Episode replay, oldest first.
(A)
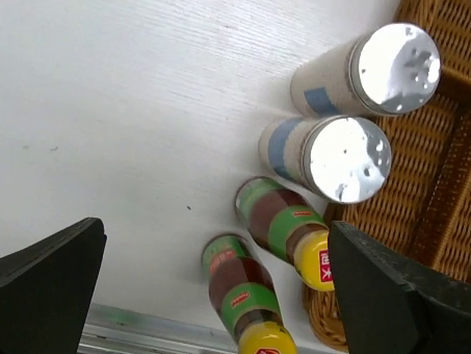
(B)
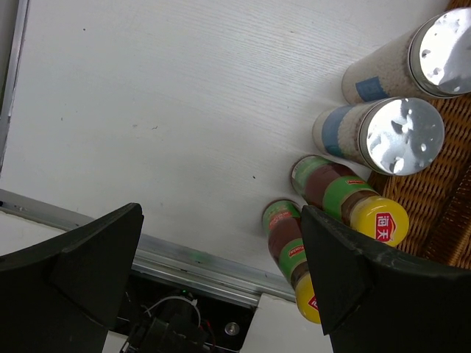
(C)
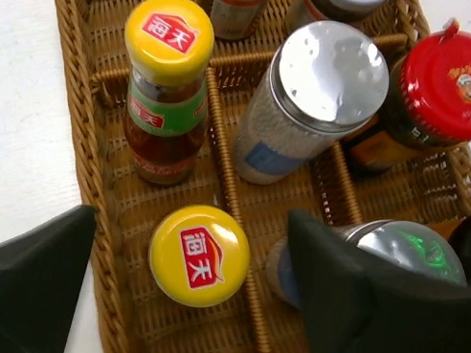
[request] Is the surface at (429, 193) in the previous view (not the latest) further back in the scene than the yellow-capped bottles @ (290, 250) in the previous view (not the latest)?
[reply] Yes
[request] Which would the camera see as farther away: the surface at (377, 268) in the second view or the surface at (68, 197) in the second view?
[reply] surface at (68, 197) in the second view
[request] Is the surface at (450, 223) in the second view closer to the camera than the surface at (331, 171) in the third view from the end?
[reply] No
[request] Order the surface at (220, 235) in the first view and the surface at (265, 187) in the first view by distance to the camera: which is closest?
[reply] surface at (265, 187) in the first view
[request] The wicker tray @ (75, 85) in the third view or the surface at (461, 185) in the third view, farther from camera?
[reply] surface at (461, 185) in the third view
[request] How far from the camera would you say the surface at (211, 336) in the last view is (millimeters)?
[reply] 297
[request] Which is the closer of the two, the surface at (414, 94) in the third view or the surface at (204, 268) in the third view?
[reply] surface at (204, 268) in the third view
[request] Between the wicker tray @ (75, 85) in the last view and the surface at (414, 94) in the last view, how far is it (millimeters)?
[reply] 220
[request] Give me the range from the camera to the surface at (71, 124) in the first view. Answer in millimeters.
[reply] 376
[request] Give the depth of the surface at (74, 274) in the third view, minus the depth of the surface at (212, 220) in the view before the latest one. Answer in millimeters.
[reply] -258
